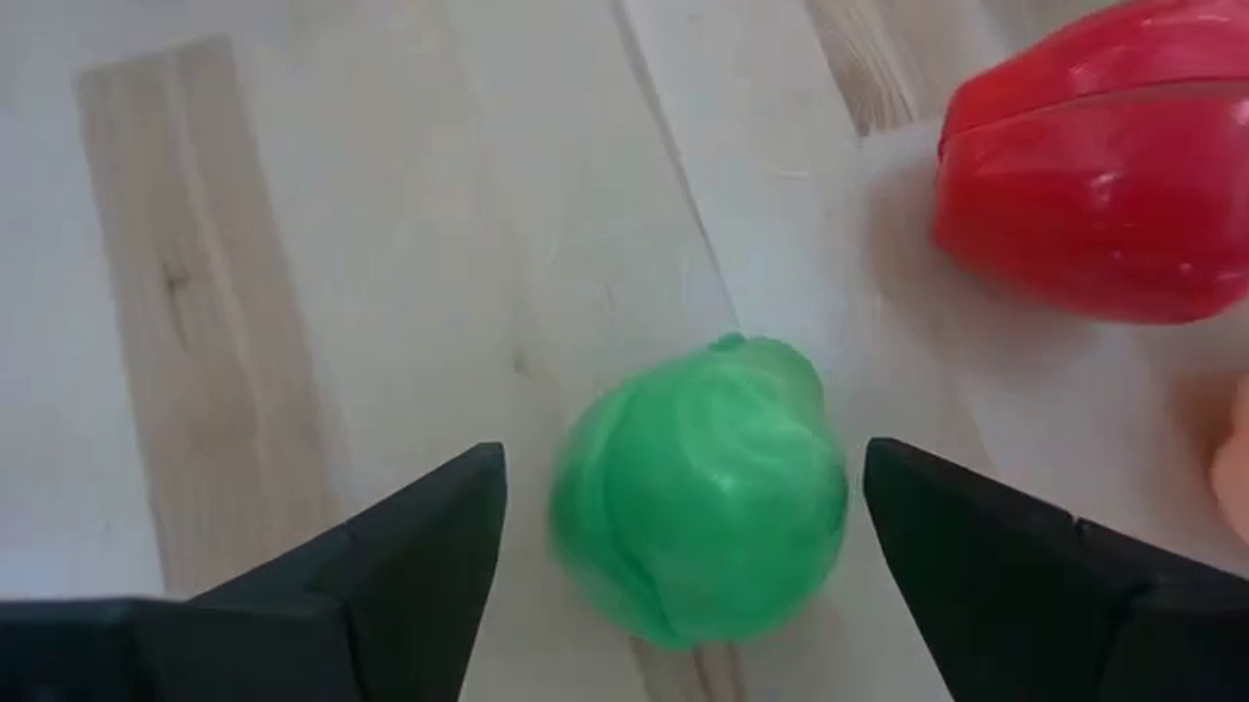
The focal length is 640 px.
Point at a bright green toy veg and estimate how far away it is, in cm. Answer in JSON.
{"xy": [699, 484], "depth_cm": 9.8}
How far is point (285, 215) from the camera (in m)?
0.148
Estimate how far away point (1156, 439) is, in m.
0.142
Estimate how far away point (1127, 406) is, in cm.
14.3
